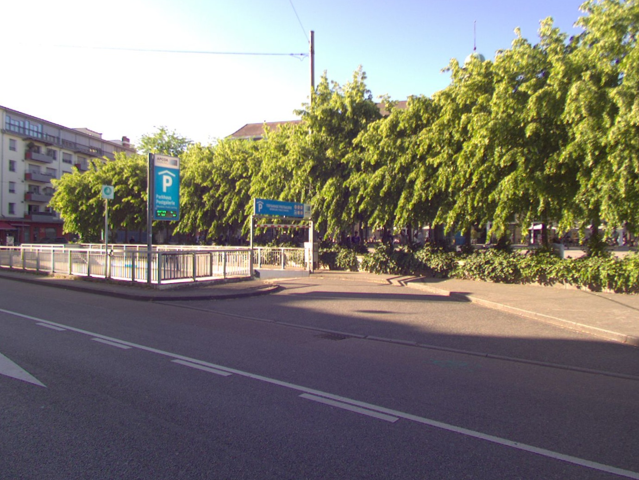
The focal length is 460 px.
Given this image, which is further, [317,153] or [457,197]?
[317,153]

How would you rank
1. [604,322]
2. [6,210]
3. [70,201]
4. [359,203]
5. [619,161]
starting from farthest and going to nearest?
[6,210] > [70,201] > [359,203] > [619,161] > [604,322]

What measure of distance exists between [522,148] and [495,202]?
2201 millimetres

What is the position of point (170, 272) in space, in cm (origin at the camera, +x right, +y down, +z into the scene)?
(-443, 93, 1329)

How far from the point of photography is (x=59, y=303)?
434 inches

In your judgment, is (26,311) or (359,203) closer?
(26,311)

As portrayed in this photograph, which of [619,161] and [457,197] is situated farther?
[457,197]

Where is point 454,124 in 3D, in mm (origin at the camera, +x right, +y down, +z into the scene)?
(4366, -3682, 15674)

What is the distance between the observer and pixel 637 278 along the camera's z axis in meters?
12.4

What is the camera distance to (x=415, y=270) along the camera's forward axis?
1747 centimetres

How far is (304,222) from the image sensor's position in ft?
70.9

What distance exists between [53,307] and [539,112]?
13270 millimetres

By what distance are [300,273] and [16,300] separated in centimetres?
1099

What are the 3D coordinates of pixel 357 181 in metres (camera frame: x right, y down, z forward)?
(1.40, -2.15, 17.74)

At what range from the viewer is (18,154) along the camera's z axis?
2316 inches

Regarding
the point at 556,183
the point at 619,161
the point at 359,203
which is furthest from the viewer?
the point at 359,203

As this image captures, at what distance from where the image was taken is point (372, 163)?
17.5 meters

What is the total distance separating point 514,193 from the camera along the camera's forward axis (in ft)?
45.2

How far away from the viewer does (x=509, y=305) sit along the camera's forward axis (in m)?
10.6

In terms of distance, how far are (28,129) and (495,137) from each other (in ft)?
218

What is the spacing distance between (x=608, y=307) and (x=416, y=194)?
7.01 meters

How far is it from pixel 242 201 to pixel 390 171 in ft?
36.4

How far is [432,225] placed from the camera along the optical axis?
1839 centimetres
